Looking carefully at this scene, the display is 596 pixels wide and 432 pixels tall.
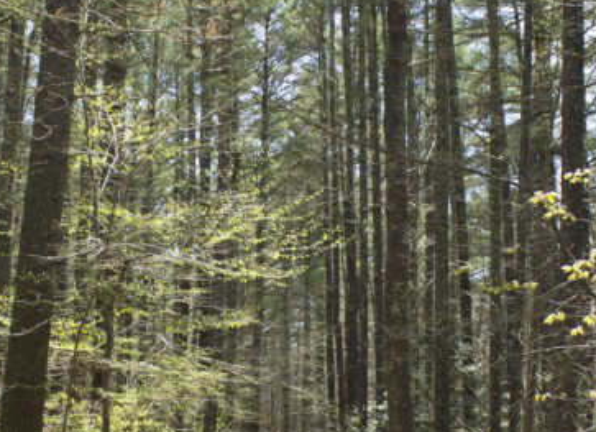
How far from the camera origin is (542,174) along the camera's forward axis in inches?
598

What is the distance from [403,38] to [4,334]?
7.40 m

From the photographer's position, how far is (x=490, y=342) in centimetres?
1488

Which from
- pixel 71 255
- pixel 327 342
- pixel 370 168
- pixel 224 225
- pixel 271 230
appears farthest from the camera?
pixel 327 342

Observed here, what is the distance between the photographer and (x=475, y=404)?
1736 centimetres

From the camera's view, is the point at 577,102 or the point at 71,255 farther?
the point at 577,102

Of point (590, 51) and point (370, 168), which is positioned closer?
point (590, 51)

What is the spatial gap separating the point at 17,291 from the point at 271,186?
1021 cm

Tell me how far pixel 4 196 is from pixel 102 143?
6912mm

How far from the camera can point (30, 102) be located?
12.3 m

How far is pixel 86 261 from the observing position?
8.53 metres

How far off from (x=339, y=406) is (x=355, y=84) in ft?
27.8

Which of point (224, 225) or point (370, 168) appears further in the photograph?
point (370, 168)

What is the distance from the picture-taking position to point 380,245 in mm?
20209

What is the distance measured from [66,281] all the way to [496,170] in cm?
901

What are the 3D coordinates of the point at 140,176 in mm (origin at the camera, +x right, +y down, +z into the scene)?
(-2112, -523, 10393)

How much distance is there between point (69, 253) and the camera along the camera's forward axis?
7.89 m

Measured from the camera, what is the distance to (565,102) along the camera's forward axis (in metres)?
10.8

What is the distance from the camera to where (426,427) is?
54.8 feet

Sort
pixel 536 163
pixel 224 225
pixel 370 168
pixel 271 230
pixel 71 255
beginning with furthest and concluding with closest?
pixel 370 168 → pixel 536 163 → pixel 271 230 → pixel 224 225 → pixel 71 255

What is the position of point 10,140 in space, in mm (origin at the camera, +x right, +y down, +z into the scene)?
(-4264, -1118, 11425)

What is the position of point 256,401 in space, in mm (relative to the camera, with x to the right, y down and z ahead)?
(-1522, 6754, 28445)

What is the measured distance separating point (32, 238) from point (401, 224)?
5.74 m
